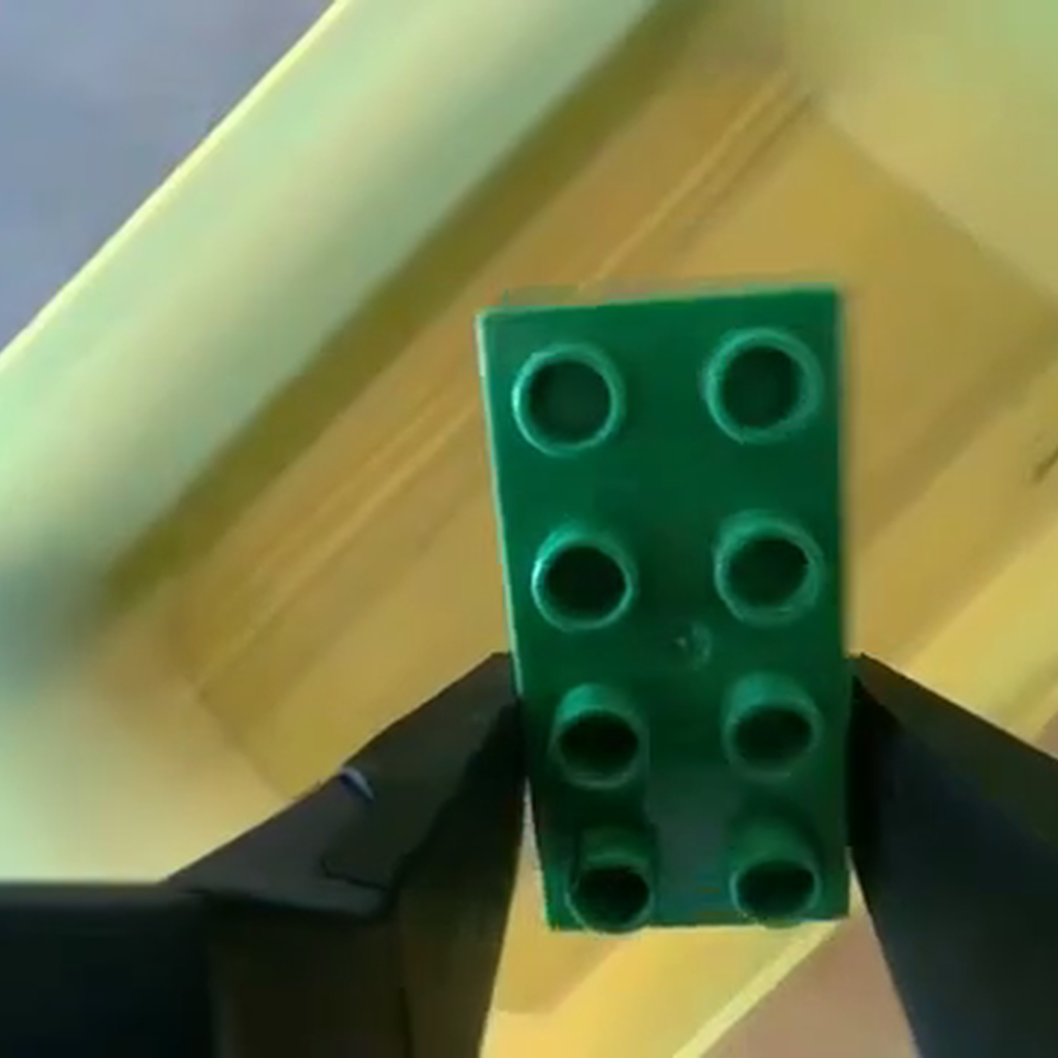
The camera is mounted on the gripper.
Ignoring horizontal offset, is the yellow bin at (x=154, y=583) down or up from the green block at (x=665, y=398) in the frame?
A) down
B) up
=> A) down
In this gripper camera view, is the green block at (x=665, y=398) too wide to fit between fingers that open to 70 mm?
A) No
B) Yes
=> A) No
Is the green block at (x=665, y=398) found to the left or right of the yellow bin at (x=154, y=583) in this wrist-cam image?
A) left
B) right
=> B) right
If a person carried the green block at (x=665, y=398) to the yellow bin at (x=154, y=583), would they be moving it farther from the camera or closer to the camera?
A) farther
B) closer
=> A) farther
